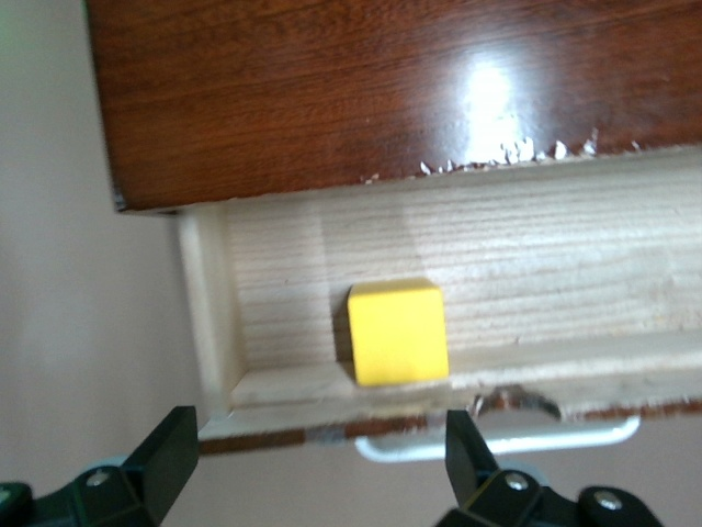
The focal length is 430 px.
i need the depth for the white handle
Approximately 26.1 centimeters

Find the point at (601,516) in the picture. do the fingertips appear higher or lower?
Higher

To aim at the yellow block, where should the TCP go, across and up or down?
Right by 3.4 centimeters / up by 2.6 centimeters

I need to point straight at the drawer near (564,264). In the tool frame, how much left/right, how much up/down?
Right by 14.5 centimeters / up by 4.8 centimeters

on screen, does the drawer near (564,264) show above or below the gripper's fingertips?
Above

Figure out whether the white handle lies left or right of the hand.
Right

